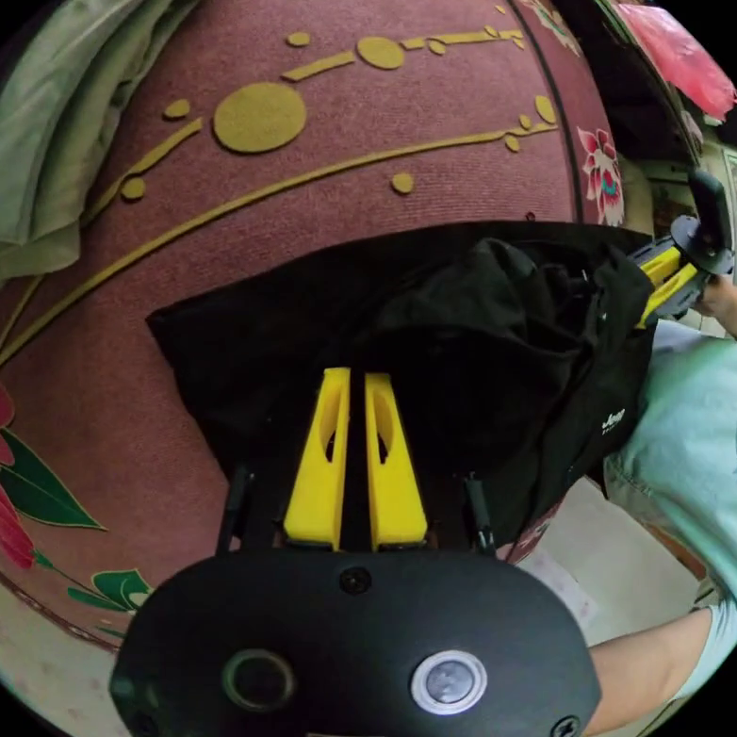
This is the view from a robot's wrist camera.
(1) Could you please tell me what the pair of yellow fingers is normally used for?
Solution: They are normally used for gripping and picking things up.
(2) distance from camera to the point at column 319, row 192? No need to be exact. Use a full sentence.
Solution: The estimated depth of the point at column 319, row 192 from the camera is 147 mm.
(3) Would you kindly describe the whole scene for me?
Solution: A black garment is spread out on a reddish patterned fabric surface decorated with mustard-coloured lines, circles and flowers. A gripper with yellow fingers points at it from the bottom of the view, and a person in a light blue-green top is at the right, holding a second yellow-fingered gripper. Some pale green fabric lies at the upper left.
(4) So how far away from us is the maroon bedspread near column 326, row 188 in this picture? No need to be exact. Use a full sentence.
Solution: The depth of the maroon bedspread near column 326, row 188 is 148 mm.
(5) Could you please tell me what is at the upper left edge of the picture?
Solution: Folded pale green fabric.
